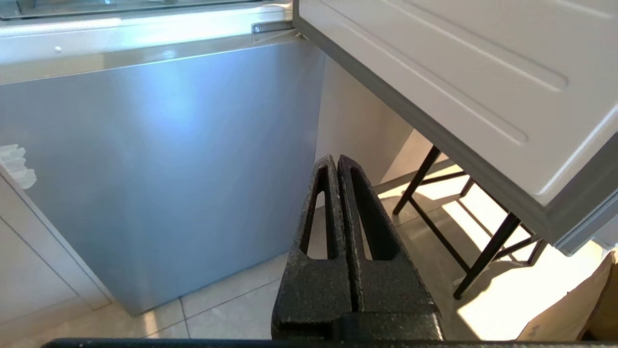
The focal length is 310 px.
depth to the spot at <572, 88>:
238 mm
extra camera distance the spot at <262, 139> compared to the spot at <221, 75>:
155 mm
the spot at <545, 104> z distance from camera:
257 mm
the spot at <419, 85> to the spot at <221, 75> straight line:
388 mm
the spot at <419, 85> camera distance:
375 mm
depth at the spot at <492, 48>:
288 mm
